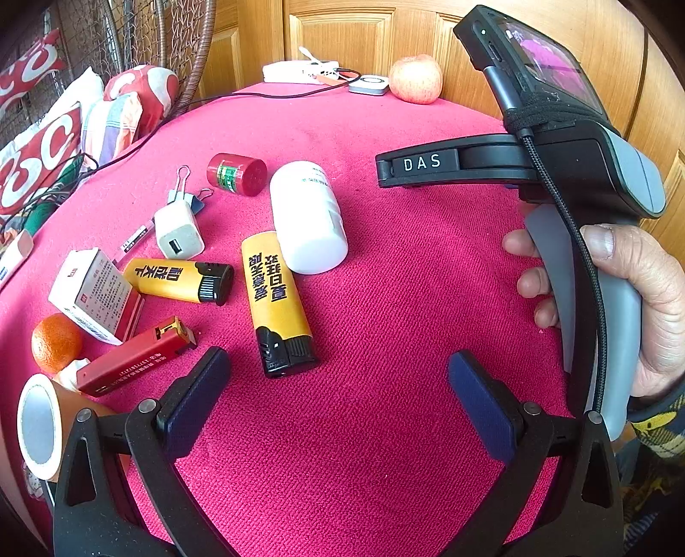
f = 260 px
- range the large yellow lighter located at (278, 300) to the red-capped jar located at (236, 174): 0.104 meters
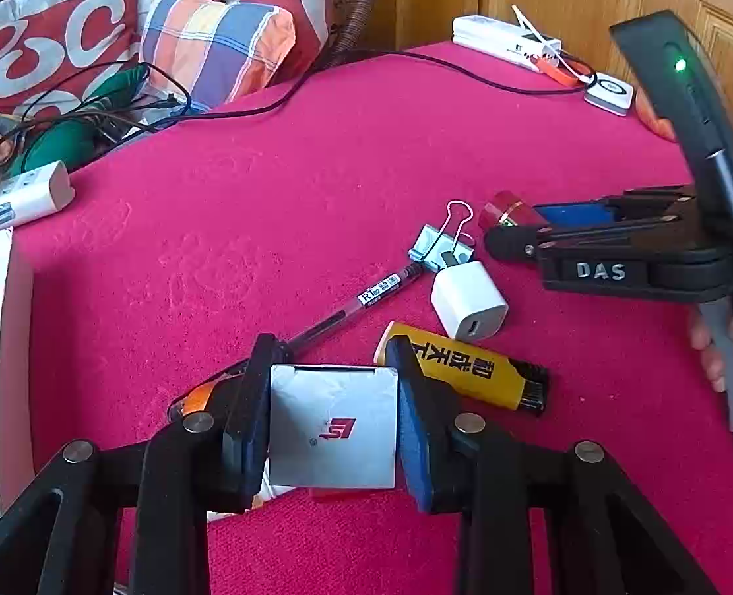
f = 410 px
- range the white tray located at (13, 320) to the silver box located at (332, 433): 0.187 meters
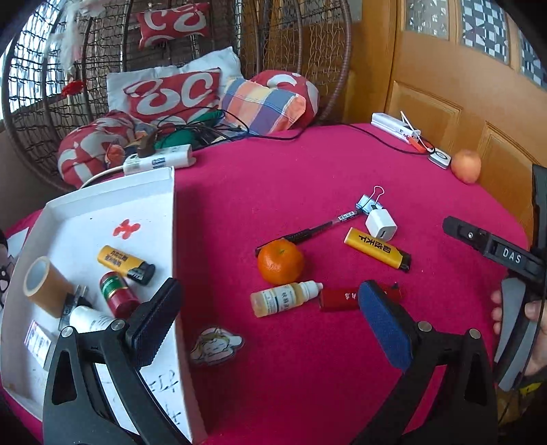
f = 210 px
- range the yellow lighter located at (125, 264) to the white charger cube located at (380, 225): 0.269 meters
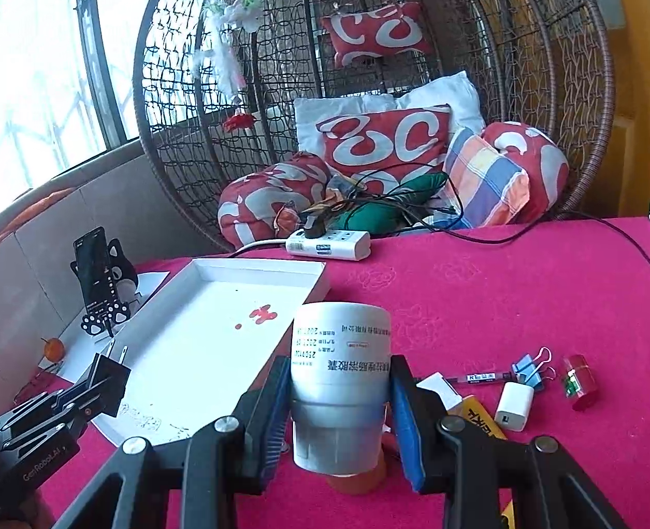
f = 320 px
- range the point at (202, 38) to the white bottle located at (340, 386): 0.909 meters
